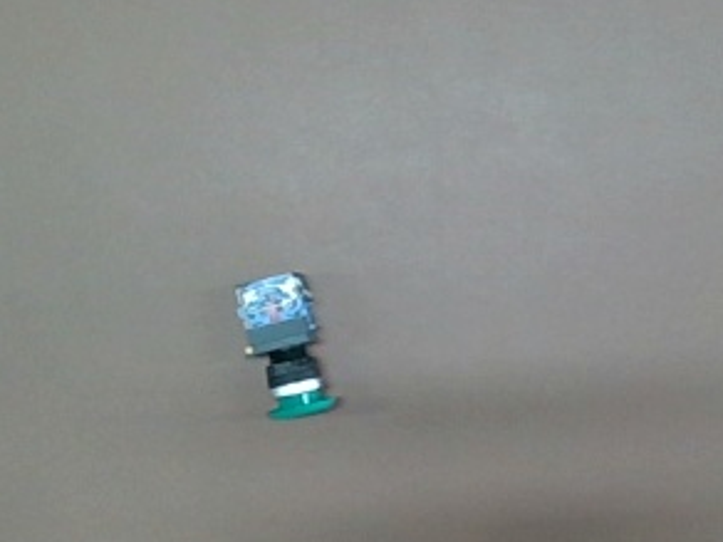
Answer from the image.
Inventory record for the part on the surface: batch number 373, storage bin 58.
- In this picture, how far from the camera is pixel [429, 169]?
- Approximately 551 millimeters.
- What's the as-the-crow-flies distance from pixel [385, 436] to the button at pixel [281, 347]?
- Somewhere around 84 millimeters.
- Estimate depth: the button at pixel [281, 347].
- Somewhere near 530 millimeters.
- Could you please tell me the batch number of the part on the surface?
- The batch number of the part is 373.
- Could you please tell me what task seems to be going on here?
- It isn't clear from the photo, but the camera may be viewing the lone object so that it can be picked up.
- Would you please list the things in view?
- A green-headed push-button switch and a plain grey-brown surface are in view.
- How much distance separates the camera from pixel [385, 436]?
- Pixel [385, 436] sits about 559 millimeters away.
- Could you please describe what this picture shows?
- The picture shows a push-button switch with a green mushroom-shaped head and a clear, bluish block at its other end, lying on a plain grey-brown surface.
